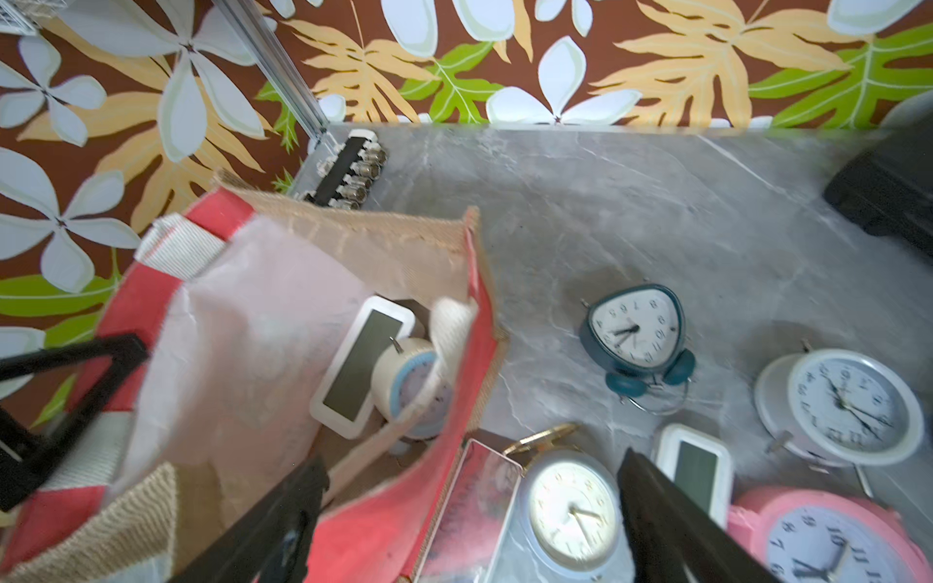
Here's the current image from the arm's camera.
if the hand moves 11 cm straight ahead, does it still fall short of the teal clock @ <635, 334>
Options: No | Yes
Yes
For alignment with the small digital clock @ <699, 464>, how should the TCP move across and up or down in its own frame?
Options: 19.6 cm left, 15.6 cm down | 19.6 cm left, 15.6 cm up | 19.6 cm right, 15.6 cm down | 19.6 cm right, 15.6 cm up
19.6 cm right, 15.6 cm down
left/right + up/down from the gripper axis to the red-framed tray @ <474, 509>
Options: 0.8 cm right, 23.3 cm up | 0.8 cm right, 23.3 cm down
0.8 cm right, 23.3 cm down
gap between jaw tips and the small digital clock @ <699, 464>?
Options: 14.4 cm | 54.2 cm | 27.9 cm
27.9 cm
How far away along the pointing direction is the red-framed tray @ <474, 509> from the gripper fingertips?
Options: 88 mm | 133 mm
133 mm
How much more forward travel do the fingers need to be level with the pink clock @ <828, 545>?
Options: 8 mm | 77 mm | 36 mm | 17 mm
77 mm
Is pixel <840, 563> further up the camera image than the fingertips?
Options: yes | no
no
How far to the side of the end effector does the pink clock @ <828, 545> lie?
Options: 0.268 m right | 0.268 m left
0.268 m right
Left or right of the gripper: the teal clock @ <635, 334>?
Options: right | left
right
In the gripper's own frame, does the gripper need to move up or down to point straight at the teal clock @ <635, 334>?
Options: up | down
down
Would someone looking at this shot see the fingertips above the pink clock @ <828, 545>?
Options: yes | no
yes
